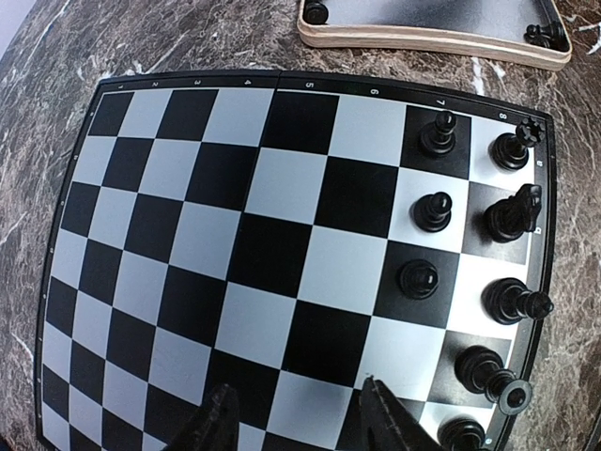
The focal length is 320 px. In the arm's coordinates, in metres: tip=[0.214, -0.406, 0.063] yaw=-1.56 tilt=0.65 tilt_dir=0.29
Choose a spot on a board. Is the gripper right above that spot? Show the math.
Board: pixel (282, 235)
Spot straight below the gripper: (316, 372)
Gap right in the picture ≈ -0.013 m
Gap up in the picture ≈ 0.058 m
Picture right, in the arm's axes = (cos(yaw), sin(yaw)) = (cos(-1.56), sin(-1.56)) = (0.011, -1.000)
Picture up, in the arm's axes = (-sin(yaw), cos(yaw)) = (1.000, 0.011)
Move = gap right · picture right + gap up · picture up = -0.013 · (0.011, -1.000) + 0.058 · (1.000, 0.011) = (0.058, 0.014) m
Target = tip + move = (0.214, -0.406) + (0.058, 0.014) = (0.272, -0.392) m
Distance to move = √(0.058² + 0.014²) = 0.060 m
Lined up (within 0.02 m)? 0.060 ≥ 0.02, so no
